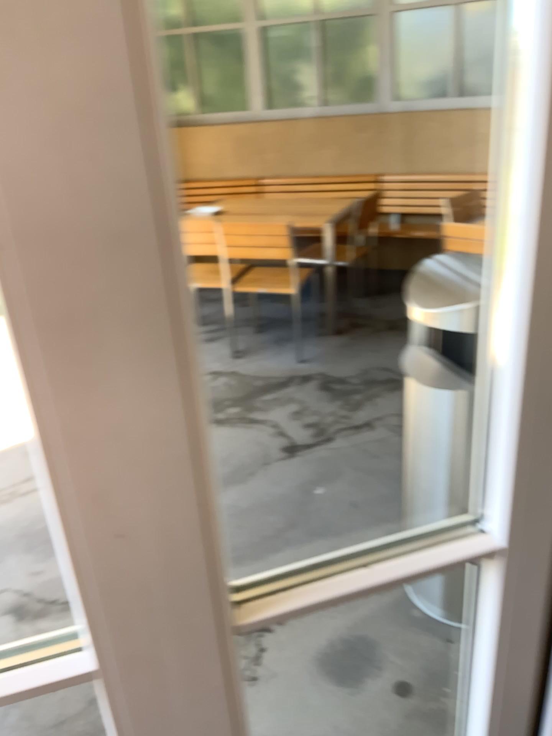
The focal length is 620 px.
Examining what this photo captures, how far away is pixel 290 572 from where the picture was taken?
0.78 m

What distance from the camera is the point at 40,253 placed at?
0.51m

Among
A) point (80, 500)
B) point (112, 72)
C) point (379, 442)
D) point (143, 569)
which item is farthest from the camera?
point (379, 442)

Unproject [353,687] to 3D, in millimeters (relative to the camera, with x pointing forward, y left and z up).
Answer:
(1696, -216, -897)

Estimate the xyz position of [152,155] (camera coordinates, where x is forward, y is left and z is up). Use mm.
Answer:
(524, 104, 173)

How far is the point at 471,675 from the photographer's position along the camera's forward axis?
938 mm

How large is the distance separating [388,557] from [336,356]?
2968mm

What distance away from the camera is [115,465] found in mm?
600

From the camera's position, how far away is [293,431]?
3.02m

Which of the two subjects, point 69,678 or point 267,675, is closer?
point 69,678

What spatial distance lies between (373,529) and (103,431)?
920mm

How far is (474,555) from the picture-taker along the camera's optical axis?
0.80 m

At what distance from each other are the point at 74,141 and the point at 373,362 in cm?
331

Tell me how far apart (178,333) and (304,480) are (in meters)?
2.15

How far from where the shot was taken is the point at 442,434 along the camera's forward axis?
2277mm

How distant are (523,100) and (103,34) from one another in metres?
0.40

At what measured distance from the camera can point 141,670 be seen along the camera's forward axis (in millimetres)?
709

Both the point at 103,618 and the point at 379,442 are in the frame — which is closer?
the point at 103,618

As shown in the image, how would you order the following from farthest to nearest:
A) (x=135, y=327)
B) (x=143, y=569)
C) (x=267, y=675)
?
(x=267, y=675) > (x=143, y=569) > (x=135, y=327)

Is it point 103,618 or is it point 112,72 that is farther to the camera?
point 103,618

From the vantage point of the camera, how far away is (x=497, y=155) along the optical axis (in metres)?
0.64

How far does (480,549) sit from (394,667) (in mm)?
1128

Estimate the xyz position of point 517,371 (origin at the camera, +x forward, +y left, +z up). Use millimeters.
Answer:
(742, -291, -13)
